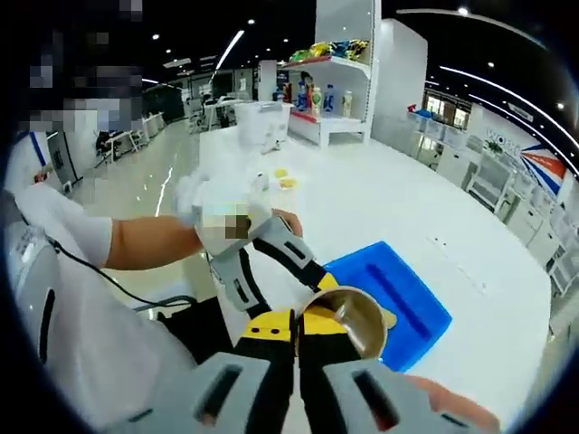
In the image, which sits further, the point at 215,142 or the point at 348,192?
the point at 215,142

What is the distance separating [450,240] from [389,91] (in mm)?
2563

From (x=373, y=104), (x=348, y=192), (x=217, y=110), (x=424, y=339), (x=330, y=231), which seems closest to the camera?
(x=424, y=339)

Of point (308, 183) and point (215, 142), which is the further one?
point (215, 142)

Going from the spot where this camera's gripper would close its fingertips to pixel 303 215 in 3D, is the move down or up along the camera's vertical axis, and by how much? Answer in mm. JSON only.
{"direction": "up", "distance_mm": 62}

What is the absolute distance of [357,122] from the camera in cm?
102.5

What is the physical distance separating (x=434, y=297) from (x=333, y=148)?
928 millimetres

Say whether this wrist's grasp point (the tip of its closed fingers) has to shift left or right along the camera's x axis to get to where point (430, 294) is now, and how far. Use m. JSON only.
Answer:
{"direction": "right", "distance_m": 0.223}

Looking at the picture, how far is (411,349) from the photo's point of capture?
0.243 meters

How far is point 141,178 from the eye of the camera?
8.557 ft

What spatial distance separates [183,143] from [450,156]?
18.127 ft

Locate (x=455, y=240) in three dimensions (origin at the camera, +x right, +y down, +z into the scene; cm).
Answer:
(51.1, 7.5, 46.7)

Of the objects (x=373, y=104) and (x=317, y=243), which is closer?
(x=317, y=243)

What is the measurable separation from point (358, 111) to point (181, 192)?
1.215 metres

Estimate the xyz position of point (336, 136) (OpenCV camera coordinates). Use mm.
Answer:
(256, -567, 1231)

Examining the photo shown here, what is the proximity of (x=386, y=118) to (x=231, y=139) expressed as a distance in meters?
1.875

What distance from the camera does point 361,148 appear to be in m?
1.059

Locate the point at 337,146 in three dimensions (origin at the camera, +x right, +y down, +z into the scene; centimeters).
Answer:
(22.5, -41.6, 104.5)

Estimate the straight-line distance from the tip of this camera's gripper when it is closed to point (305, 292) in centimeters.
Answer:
24.8

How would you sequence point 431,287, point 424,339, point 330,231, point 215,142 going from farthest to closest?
point 215,142, point 330,231, point 431,287, point 424,339

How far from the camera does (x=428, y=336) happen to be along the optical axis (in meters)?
0.250

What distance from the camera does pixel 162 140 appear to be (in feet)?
14.355

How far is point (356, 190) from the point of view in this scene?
2.177 feet

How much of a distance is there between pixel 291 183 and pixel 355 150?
21.51 inches

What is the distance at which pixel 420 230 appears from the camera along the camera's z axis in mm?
505

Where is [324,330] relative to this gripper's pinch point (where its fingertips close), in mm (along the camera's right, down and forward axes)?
(1, 0, -46)

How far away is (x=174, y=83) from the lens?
4.269 meters
